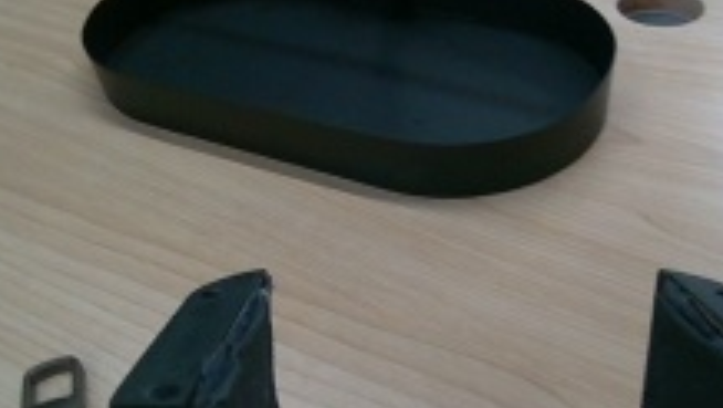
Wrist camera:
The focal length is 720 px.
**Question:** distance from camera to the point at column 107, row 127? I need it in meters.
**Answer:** 0.395 m.

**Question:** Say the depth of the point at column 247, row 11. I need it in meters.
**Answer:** 0.475 m.

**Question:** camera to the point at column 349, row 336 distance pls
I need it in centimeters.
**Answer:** 27.0 cm.

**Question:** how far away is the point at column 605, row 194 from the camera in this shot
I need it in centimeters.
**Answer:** 31.3 cm.

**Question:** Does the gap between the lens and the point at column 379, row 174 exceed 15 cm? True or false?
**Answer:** True.

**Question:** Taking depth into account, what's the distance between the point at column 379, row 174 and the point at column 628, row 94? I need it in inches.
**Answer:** 5.5 in.

